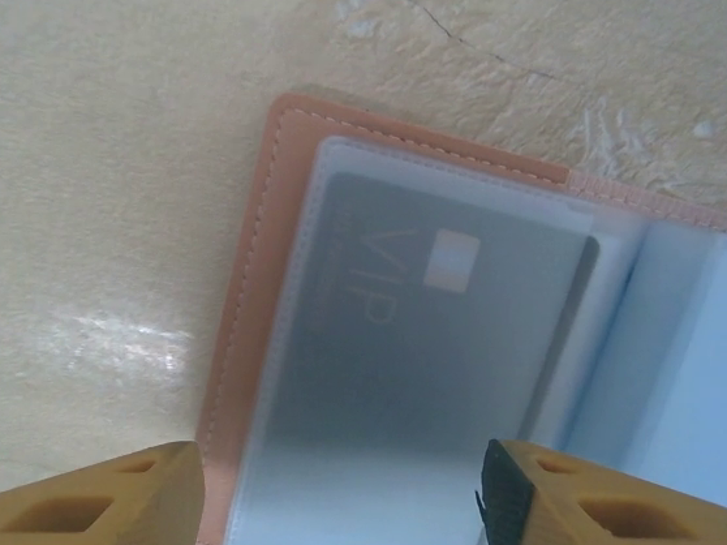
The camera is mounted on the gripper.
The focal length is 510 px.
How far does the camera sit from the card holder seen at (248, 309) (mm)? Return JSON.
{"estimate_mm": 107}
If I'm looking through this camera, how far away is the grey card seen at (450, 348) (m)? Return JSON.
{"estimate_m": 0.104}
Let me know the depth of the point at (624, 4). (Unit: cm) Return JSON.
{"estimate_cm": 9.6}
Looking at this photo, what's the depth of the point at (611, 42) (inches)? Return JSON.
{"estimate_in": 3.8}
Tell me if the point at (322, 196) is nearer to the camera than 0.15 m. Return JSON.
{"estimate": true}
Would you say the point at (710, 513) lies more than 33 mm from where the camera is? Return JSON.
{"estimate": true}
